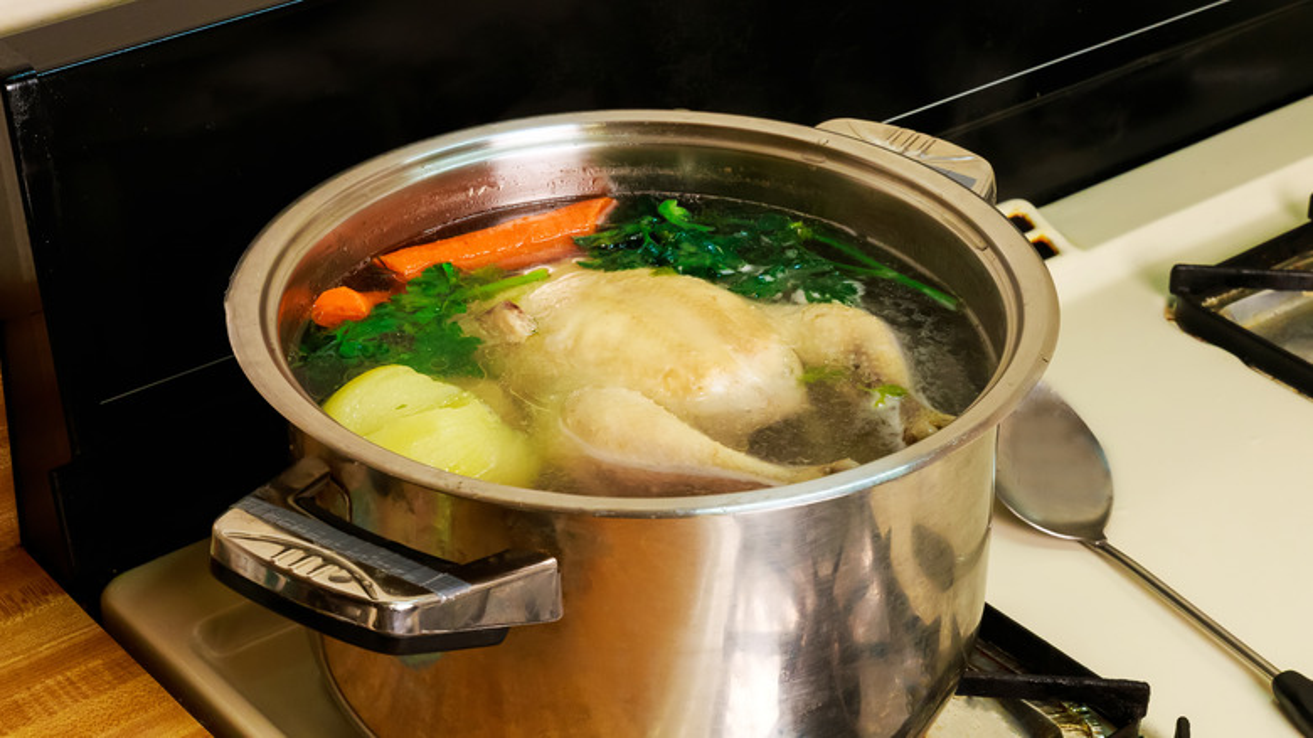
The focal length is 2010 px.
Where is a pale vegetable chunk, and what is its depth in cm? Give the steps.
Pixel: (435, 425)
Opposite edges: (339, 390), (537, 465)
Span in pixels = √((537 − 339)² + (465 − 390)²) = 212 px
Real span ≈ 7.1 cm
Depth = focal length × real span / span in pixels = 2010 × 7.1 / 212 = 67.3 cm
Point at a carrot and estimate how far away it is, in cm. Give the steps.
Pixel: (505, 241)
Opposite edges: (386, 267), (613, 204)
Span in pixels = √((613 − 386)² + (267 − 204)²) = 236 px
Real span ≈ 9.1 cm
Depth = focal length × real span / span in pixels = 2010 × 9.1 / 236 = 77.5 cm
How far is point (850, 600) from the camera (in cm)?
60.9
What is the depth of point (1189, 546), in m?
0.803
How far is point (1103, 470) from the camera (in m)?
0.826
